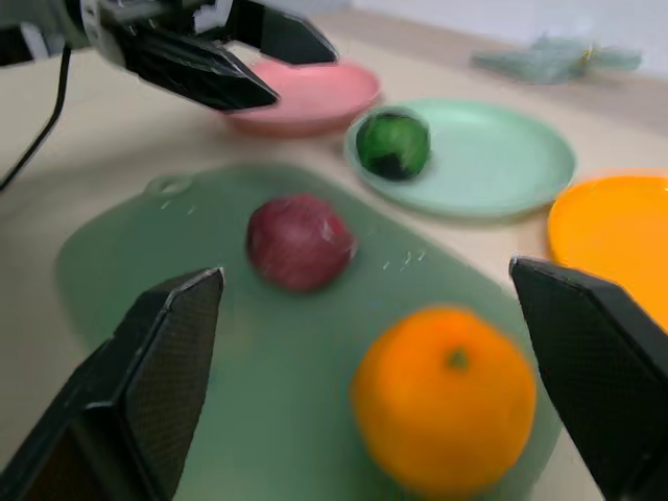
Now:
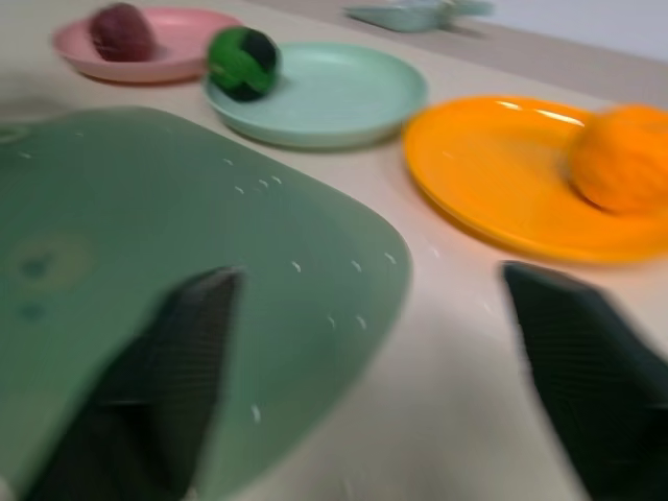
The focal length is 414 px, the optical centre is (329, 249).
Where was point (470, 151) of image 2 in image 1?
[622, 237]
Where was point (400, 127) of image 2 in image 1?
[544, 204]
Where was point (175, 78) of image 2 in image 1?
[315, 133]
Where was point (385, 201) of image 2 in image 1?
hidden
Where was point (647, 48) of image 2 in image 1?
out of view
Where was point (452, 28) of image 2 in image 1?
[587, 78]
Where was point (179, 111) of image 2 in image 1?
[319, 168]
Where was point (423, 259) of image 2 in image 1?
hidden
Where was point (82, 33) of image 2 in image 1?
hidden
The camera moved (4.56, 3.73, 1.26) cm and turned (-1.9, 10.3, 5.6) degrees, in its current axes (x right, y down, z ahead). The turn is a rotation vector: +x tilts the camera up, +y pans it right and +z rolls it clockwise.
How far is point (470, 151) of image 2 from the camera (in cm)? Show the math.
Same point in image 1: (622, 237)
Lens distortion: small
Corrected for the turn = (622, 237) rotated by (1.9, -10.3, -5.6) degrees = (520, 203)
Shift in y = 203 - 151 = 52 px
Pixels from centre = 203 - 249 = -46 px
Depth = (focal length * move down - pixels from centre * move ahead) / shift = (414 * 3.73 - (-46) * 1.26) / 52 = (1544.22 - (-57.96)) / 52 = 1602.18 / 52 = 30.8 cm
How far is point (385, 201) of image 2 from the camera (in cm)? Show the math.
Same point in image 1: hidden, so can't triangulate
Estimated depth ~ 26.7 cm
